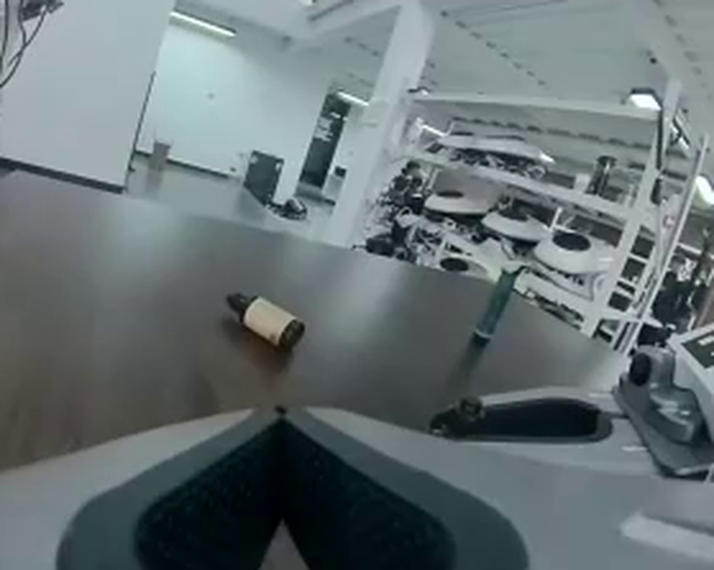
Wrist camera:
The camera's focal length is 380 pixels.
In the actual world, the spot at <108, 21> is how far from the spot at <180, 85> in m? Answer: Around 2.60 metres
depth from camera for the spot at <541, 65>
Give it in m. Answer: Around 3.57 metres
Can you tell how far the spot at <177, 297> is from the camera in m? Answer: Around 0.35 metres
